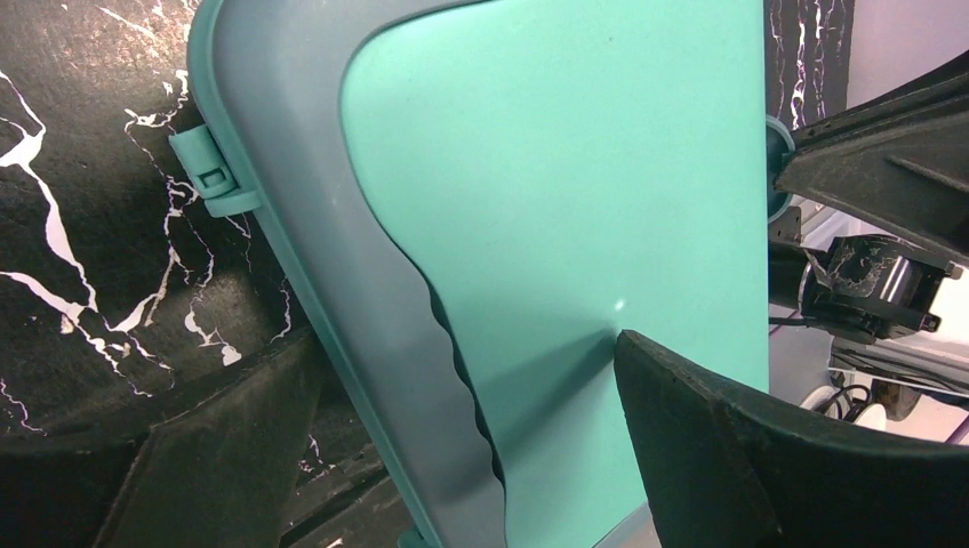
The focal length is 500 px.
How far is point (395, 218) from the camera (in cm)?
10.3
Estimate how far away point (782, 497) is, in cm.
6.8
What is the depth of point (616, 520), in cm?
17.6
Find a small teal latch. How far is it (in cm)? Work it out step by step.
Location: (230, 200)
Edge pixels: (190, 130), (238, 212)
Apparent size = sqrt((238 - 190)**2 + (212 - 130)**2) = 95 px
Physical size ~ 1.9 cm
Distance = focal length * physical size / apparent size = 500 * 1.9 / 95 = 10.0 cm
